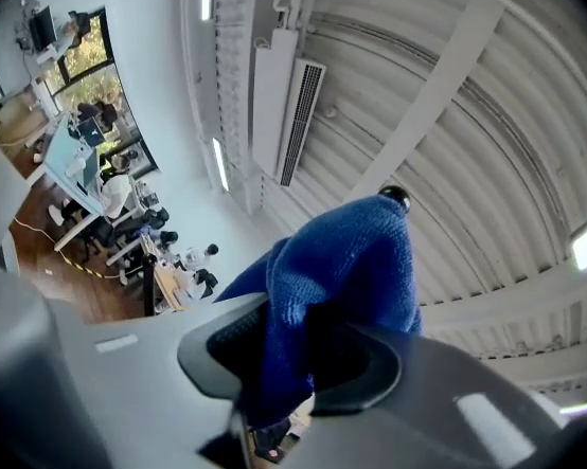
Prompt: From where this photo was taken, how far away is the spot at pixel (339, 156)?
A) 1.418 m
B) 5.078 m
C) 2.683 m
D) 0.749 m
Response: A)

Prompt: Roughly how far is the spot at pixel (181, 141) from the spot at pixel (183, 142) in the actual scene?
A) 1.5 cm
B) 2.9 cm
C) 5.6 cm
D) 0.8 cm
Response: C)

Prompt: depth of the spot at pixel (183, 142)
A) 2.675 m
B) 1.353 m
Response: A)

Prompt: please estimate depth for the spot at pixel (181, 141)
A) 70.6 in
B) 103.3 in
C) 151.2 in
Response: B)

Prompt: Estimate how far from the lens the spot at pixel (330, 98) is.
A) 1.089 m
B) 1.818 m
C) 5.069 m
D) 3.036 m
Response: A)

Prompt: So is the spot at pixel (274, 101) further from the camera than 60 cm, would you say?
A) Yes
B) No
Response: A)

